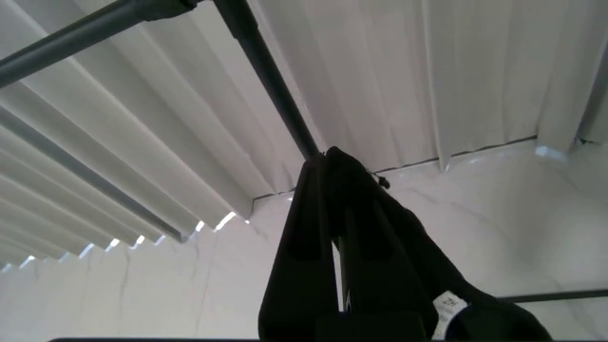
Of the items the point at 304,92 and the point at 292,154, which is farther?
the point at 292,154

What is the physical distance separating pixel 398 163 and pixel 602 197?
684mm

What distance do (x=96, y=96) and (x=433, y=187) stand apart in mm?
1277

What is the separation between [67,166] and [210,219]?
2.037ft

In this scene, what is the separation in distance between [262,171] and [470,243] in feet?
2.914

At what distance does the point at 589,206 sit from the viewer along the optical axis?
3.346ft

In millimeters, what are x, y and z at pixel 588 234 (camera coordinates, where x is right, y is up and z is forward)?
(922, -197, 978)

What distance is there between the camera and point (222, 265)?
1.411 metres

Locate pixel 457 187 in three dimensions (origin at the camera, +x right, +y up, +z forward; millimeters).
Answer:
(621, -59, 1222)

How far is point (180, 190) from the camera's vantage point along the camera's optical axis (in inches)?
53.55

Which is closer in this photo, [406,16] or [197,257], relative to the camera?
[406,16]

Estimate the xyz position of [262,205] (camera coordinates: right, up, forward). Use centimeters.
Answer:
(-19.2, -16.2, 152.0)

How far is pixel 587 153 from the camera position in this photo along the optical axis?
3.666ft

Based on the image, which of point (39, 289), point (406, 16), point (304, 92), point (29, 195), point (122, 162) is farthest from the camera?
point (39, 289)

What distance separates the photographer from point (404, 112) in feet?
3.799

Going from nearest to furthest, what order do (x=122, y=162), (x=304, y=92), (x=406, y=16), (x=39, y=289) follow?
(x=406, y=16) → (x=304, y=92) → (x=122, y=162) → (x=39, y=289)

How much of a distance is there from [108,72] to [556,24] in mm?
1362

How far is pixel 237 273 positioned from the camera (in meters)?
1.360

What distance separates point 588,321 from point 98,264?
6.942 ft

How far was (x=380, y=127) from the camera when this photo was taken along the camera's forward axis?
122.2cm

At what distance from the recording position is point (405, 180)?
132.0 centimetres

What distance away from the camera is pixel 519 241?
103.6 centimetres

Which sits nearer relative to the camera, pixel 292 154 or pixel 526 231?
pixel 526 231
